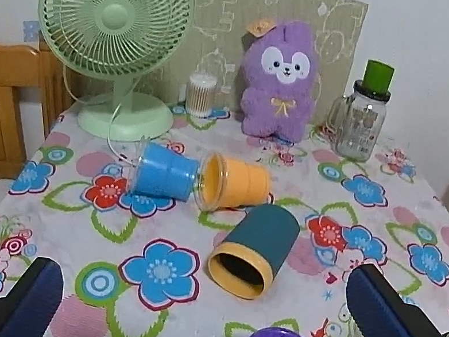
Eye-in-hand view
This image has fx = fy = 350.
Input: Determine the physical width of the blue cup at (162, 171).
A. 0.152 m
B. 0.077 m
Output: B
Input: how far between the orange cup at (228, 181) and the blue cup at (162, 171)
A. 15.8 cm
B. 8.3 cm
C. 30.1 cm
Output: B
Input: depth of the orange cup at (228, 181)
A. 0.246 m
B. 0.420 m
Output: B
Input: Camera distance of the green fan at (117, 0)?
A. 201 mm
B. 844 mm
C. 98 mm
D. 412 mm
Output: D
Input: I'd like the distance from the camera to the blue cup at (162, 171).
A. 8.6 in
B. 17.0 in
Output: B
